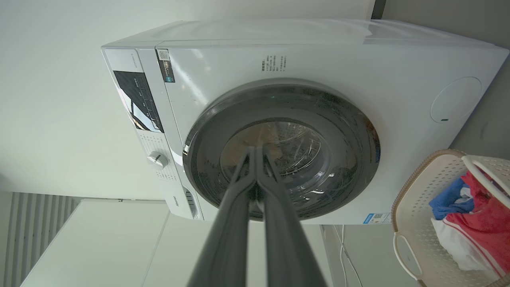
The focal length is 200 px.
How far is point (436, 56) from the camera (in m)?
0.362
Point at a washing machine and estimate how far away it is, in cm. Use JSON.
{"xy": [353, 93], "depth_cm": 40.9}
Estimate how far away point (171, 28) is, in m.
0.595
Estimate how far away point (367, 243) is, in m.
0.949
